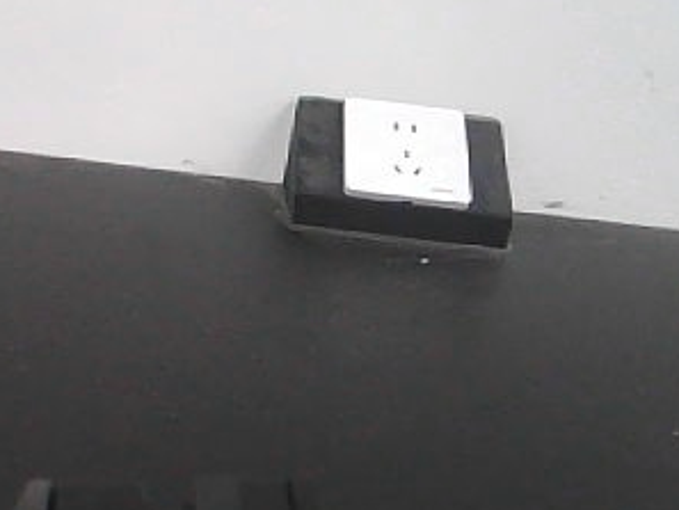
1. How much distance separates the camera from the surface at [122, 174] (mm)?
approximately 801 millimeters
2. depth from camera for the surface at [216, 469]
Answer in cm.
approximately 46.6 centimeters
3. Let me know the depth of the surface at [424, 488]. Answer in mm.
approximately 487 millimeters
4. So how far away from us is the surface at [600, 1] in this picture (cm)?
approximately 82.6 centimeters
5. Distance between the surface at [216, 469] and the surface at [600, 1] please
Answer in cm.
approximately 50.2 centimeters
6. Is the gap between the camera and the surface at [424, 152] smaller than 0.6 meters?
no
